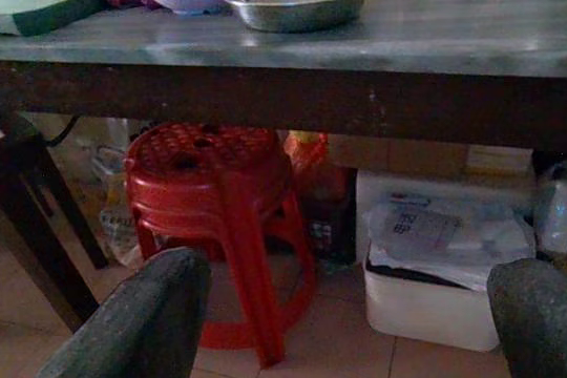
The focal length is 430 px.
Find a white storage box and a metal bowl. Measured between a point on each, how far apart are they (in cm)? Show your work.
White storage box: pixel (408, 309), depth ≈ 90.2 cm
Metal bowl: pixel (285, 16), depth ≈ 39.2 cm
Gap across the image ≈ 42.3 cm
Depth gap = 90.2 - 39.2 = 51.0 cm
Distance = √(gap across the image² + depth gap²) = √(42.3² + 51.0²) = 66.3 cm
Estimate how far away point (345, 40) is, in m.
0.38
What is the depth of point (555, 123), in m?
0.38
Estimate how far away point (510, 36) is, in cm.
35.3
